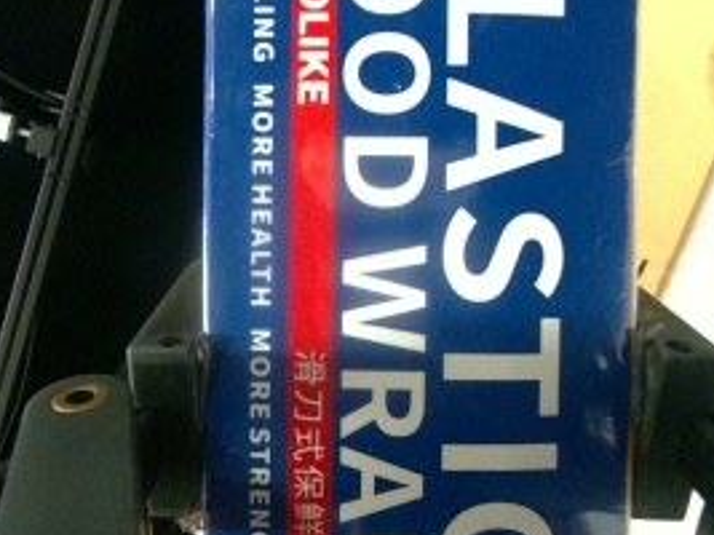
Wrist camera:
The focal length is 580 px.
From where the camera sits, does point 490,191 lie nearer than point 89,234? Reply YES or NO.
YES
What's the range from the camera to point 308,199?
0.073 m
In three-dimensional space, how far apart are point 474,148 and point 488,421?
0.034 m
Estimate how far from the lens point 258,180 is.
0.073 m
Let me know whether point 303,108 is farther from the camera than 0.1 m. Reply YES or NO.
NO
Camera distance of point 474,148?
0.073 m
What's the depth of point 488,421 in this frame?
0.074 m
What's the spatial distance between point 308,199 and point 258,180?
0.007 m
